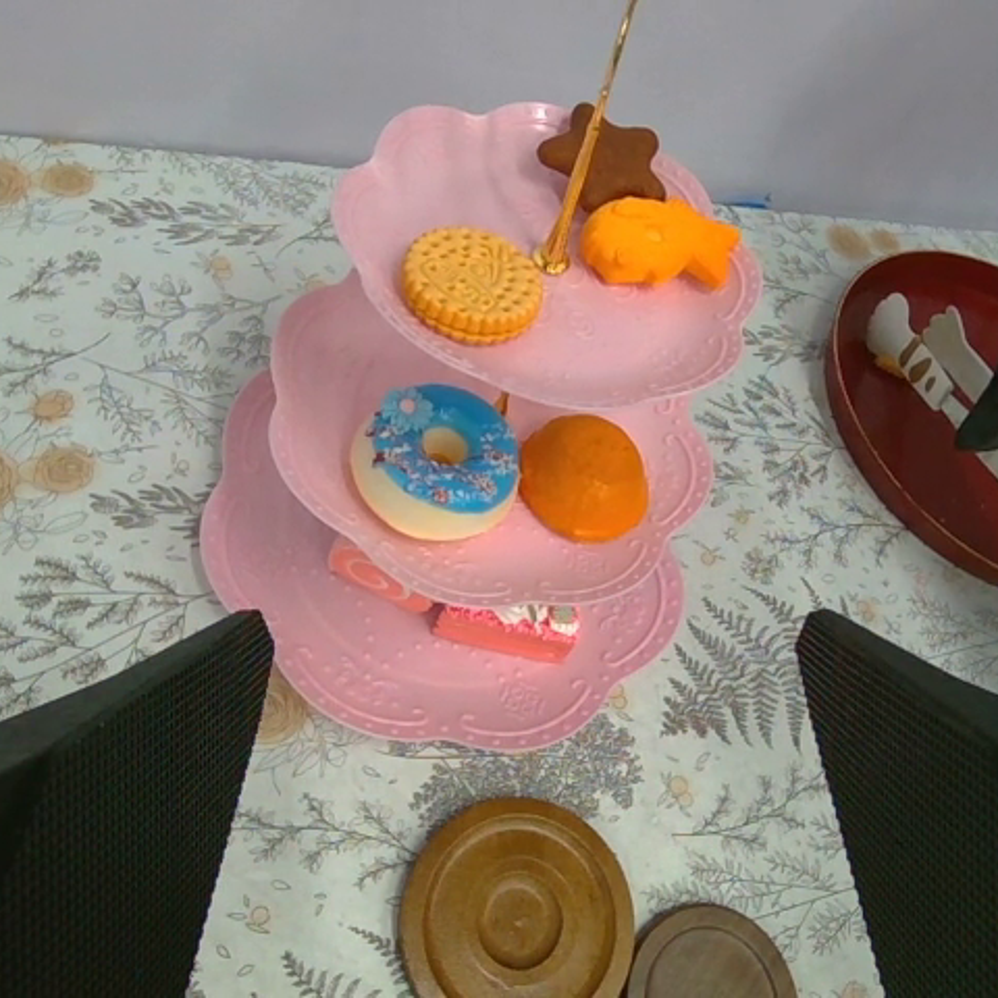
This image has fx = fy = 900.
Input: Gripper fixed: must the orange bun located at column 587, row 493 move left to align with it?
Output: yes
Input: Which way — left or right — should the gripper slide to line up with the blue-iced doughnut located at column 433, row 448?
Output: left
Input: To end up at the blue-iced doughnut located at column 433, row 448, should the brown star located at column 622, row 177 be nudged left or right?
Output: left
